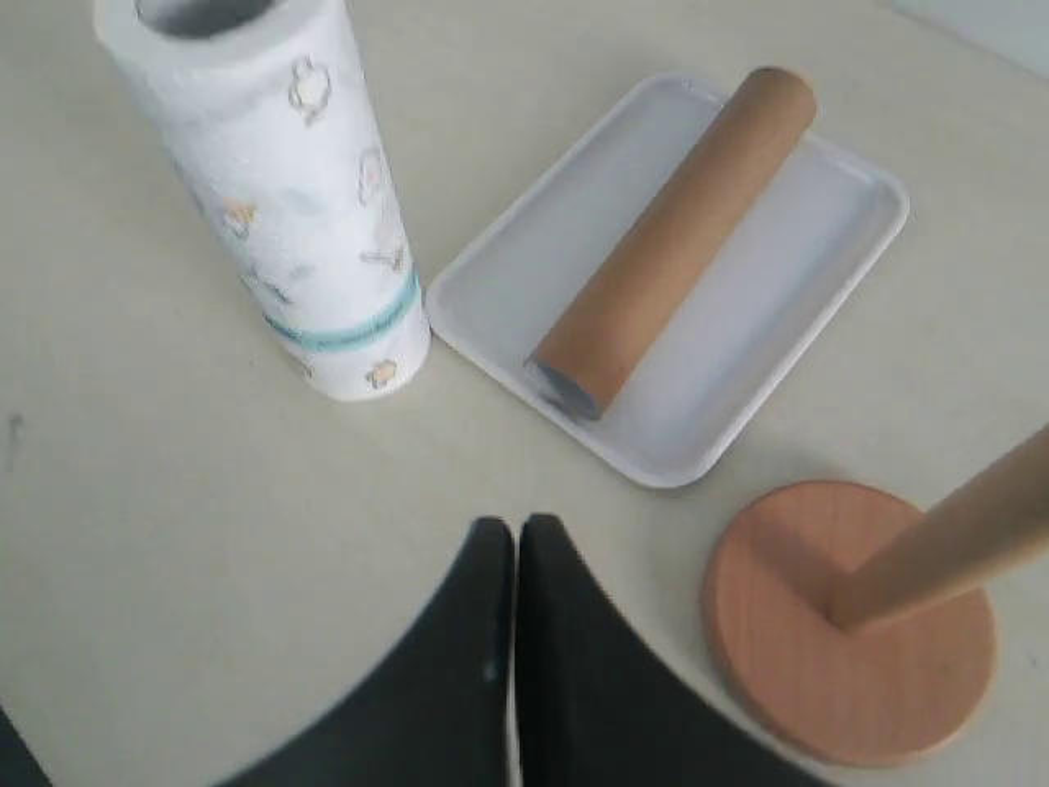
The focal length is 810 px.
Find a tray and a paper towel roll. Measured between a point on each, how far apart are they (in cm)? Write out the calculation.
Tray: pixel (825, 220), depth ≈ 50.6 cm
Paper towel roll: pixel (249, 86), depth ≈ 26.9 cm
Difference across the image ≈ 27.9 cm
Depth difference = 50.6 - 26.9 = 23.7 cm
Straight-line distance = √(difference across the image² + depth difference²) = √(27.9² + 23.7²) = 36.6 cm
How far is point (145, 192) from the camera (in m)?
0.555
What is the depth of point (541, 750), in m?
0.080
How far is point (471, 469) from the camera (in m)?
0.441
